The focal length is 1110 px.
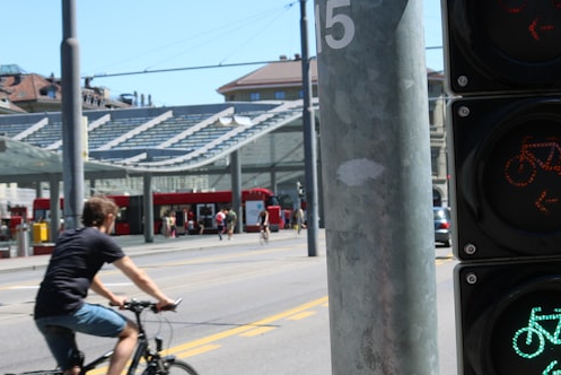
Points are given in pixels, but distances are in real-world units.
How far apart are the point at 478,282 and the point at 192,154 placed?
166 feet

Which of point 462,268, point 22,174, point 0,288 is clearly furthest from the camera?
point 22,174

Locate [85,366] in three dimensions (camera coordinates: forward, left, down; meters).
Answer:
(6.07, 1.08, 0.99)

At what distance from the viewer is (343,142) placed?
2.29 metres

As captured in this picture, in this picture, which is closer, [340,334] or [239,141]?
[340,334]

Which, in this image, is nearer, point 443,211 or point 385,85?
point 385,85

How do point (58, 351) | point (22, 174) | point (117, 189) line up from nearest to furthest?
point (58, 351)
point (22, 174)
point (117, 189)

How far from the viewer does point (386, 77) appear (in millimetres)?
2269

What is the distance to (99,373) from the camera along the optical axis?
21.3 ft

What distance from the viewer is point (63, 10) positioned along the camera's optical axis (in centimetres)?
1752

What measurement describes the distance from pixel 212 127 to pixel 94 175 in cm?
1146

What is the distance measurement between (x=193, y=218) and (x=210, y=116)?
33.8 ft

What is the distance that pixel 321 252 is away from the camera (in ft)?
118

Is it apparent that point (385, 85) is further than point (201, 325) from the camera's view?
No

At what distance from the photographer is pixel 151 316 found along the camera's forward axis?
1466 cm

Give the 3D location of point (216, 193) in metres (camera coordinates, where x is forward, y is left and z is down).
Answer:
(67.90, 3.96, 0.38)

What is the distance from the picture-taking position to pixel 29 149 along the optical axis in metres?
35.9

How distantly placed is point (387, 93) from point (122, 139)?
56551 mm

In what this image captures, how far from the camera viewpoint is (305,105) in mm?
33095

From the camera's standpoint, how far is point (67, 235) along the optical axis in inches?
250

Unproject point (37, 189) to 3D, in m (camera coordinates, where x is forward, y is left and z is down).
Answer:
(62.25, 13.77, 0.09)

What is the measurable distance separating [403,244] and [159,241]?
176 ft

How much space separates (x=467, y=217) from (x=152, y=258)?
33698mm
